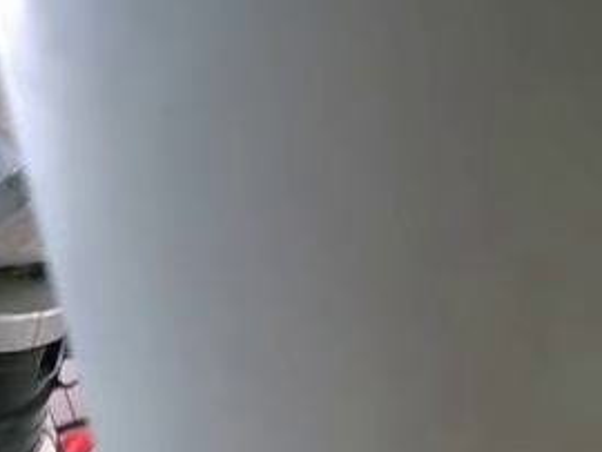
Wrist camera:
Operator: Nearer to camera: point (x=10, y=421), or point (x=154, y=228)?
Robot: Point (x=154, y=228).
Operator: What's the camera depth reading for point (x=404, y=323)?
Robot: 1.9 in.
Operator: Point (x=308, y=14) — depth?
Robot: 1.8 in.
